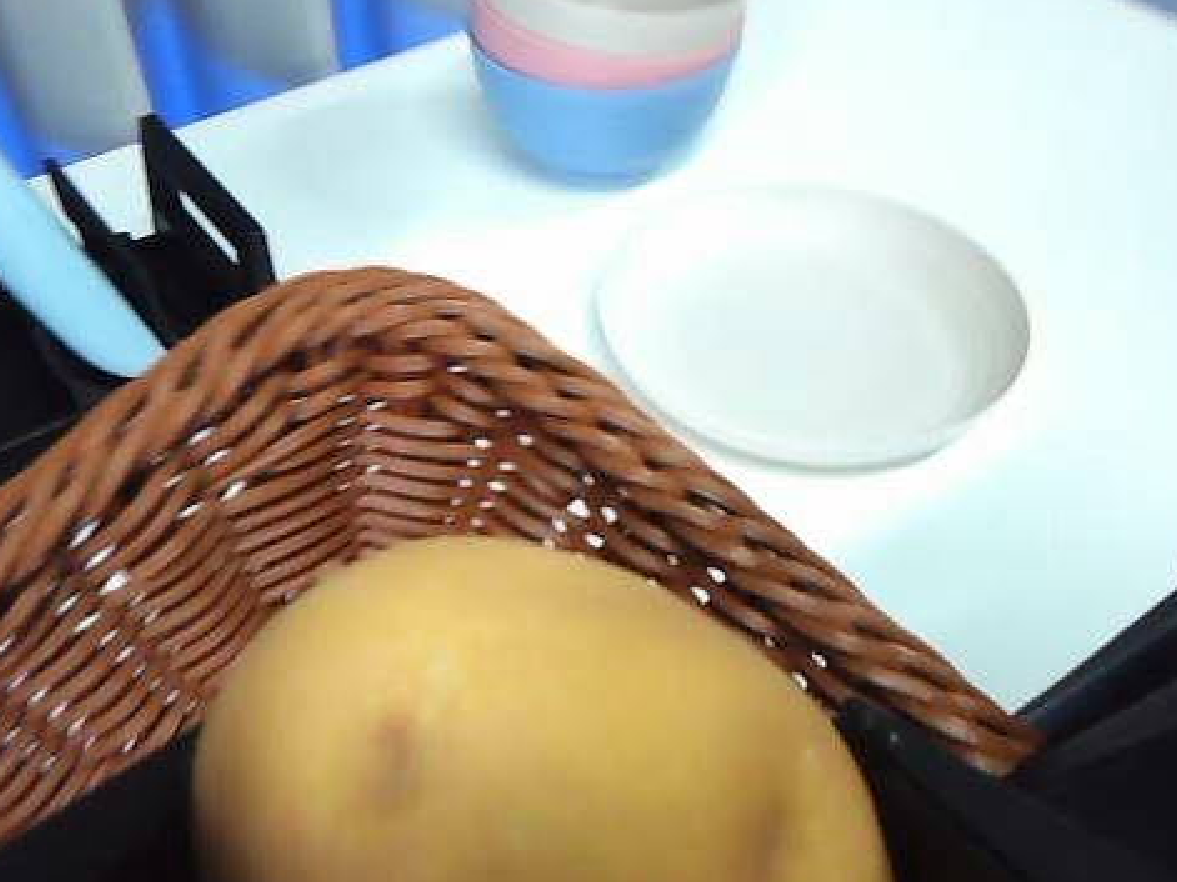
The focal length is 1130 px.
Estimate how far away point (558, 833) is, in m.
0.09
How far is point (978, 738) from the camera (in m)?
0.24
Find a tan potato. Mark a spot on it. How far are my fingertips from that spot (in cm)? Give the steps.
Where the fingertips would meet: at (546, 740), depth ~ 13.3 cm
Tan potato: at (553, 860), depth ~ 8.5 cm
Forward = object depth - fingertip depth = 8.5 - 13.3 = -4.8 cm
Right of the fingertips ~ 0.1 cm
Down from the fingertips ~ -0.1 cm
Distance = sqrt(forward**2 + right**2 + down**2) = sqrt((-4.8)**2 + 0.1**2 + (-0.1)**2) = 4.8 cm
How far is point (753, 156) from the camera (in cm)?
67.4
